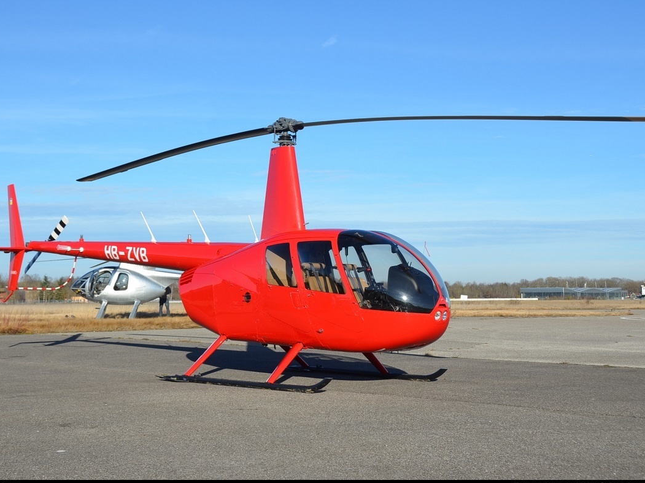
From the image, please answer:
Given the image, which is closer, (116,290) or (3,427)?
(3,427)

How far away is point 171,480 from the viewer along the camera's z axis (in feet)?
16.7

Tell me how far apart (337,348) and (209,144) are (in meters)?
3.99

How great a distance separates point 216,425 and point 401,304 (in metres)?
3.44

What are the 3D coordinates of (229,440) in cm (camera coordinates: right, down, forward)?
(-92, 197, 657)

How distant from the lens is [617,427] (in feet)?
23.8

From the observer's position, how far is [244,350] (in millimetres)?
17650

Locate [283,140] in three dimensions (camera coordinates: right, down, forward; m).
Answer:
(-0.69, -1.78, 11.61)

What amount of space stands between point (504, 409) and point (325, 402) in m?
2.34

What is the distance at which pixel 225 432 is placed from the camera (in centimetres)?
698

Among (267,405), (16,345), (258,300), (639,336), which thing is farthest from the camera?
(639,336)

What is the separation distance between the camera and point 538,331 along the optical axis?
25142 millimetres

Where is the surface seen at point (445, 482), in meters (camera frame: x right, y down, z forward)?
(0.93, 1.82, 5.03)

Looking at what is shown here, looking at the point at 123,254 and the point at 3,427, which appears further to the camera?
the point at 123,254

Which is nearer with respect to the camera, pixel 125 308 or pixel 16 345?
pixel 16 345

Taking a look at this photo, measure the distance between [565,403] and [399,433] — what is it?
3.13m

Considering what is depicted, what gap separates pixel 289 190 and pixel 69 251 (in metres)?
5.94

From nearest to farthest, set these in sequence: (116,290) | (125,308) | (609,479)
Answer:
(609,479) < (116,290) < (125,308)

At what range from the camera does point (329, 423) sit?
294 inches

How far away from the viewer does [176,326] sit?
27.8m

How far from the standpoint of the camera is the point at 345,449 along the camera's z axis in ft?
20.2

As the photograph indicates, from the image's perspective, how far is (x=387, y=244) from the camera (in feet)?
33.0

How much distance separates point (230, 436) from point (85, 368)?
7.11m
